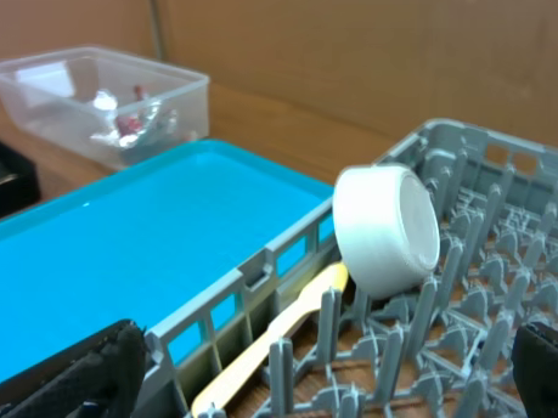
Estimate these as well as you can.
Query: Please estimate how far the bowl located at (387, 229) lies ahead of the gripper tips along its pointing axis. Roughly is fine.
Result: Approx. 7 inches.
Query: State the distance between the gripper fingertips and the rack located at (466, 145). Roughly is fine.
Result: About 18 inches straight-line.
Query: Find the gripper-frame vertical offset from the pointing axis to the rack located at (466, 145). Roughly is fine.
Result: You'd move 3 inches down.
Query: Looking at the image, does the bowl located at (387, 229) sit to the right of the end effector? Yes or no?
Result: Yes.
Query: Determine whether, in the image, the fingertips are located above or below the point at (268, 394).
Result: The fingertips appear above the point at (268, 394) in the image.
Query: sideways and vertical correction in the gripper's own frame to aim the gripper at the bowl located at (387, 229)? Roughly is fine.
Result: You'd move 2 inches right and 3 inches down.
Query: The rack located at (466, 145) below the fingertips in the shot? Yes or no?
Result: No.
